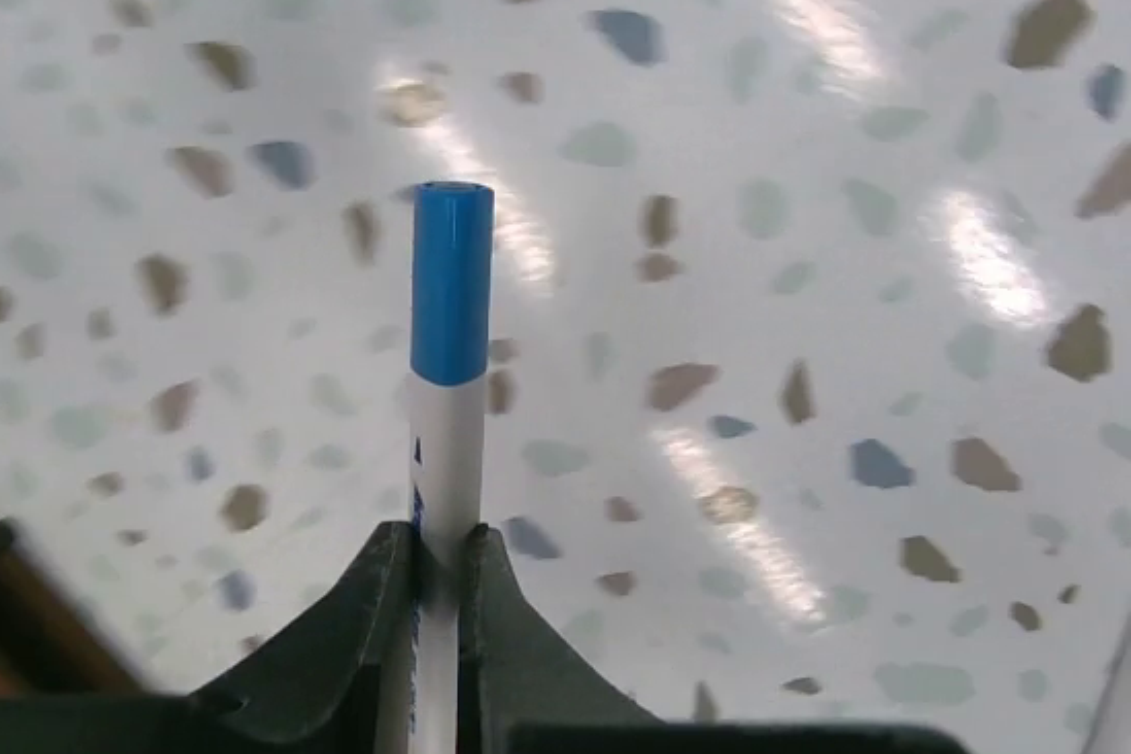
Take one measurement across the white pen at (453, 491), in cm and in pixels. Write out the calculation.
Physical span ≈ 1.1 cm
Edges: (413, 490), (479, 492)
Span in the image = √((479 - 413)² + (492 - 490)²) = 66 px
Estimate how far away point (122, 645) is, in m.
0.297
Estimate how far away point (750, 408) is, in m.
0.226
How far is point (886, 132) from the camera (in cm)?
20.0
